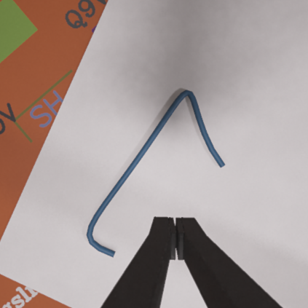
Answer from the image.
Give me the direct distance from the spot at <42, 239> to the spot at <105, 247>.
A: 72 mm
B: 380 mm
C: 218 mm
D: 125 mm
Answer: A
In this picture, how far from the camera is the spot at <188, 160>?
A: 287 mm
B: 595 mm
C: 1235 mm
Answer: A
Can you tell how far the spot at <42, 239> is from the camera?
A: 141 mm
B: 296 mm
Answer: B
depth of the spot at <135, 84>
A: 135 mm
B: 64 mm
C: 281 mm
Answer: C
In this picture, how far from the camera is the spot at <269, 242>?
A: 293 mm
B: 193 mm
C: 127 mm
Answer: A
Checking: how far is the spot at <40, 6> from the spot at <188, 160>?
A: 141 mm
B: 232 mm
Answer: B
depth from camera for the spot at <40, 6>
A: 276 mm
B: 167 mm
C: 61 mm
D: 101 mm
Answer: A
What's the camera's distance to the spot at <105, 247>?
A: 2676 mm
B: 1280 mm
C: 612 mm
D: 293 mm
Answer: D
